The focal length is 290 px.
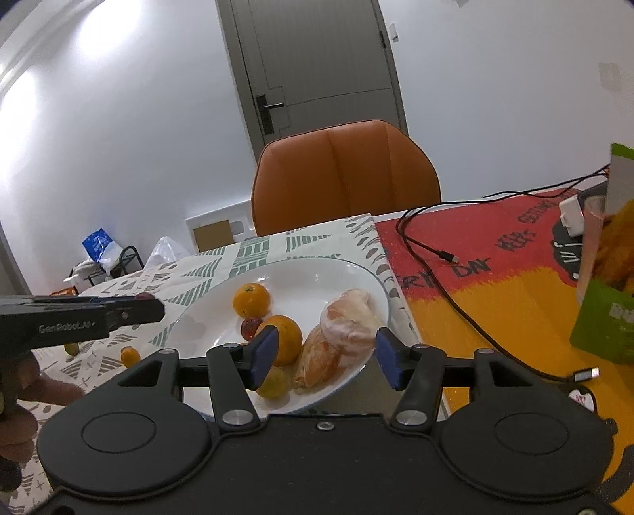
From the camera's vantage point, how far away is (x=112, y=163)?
1474mm

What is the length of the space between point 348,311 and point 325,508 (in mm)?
179

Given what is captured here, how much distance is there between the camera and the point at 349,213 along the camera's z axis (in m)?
0.780

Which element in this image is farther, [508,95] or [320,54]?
[320,54]

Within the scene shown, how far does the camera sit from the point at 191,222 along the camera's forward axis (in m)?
1.662

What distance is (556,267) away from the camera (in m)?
0.267

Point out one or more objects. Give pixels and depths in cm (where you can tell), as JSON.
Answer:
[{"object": "small red fruit", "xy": [251, 328]}, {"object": "small yellow-green fruit", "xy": [273, 382]}, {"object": "peeled citrus segments", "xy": [341, 336], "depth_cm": 19.0}]

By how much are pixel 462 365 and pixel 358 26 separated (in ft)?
5.891

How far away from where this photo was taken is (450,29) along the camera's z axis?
0.733m

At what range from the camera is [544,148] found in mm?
564

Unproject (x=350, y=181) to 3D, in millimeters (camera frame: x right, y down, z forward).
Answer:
(65, -213, 757)

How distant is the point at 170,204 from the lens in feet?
5.392

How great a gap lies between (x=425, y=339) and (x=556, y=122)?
2.154 ft

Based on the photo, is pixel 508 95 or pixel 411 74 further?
pixel 411 74

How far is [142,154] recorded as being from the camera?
1.482 meters

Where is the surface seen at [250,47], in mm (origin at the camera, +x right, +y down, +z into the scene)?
(-416, -1185, 1278)

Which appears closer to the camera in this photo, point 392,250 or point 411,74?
point 392,250

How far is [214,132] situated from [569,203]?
166.2 centimetres
